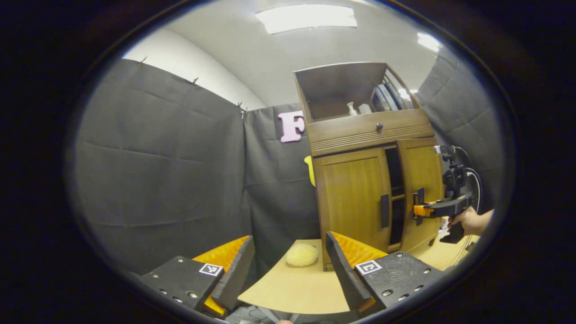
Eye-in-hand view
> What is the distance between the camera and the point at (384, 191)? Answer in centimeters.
Estimated at 45.8 centimeters.
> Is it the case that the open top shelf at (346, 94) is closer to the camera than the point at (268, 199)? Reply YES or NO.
YES
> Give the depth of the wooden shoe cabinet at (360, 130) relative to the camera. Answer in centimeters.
Maybe 51.9 centimeters.
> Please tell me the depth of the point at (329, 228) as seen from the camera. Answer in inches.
About 19.6 inches from the camera.
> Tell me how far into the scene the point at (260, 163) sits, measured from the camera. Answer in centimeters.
Around 120.2 centimeters.
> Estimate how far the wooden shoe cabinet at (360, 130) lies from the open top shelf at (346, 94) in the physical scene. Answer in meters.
Straight line: 0.559 meters.
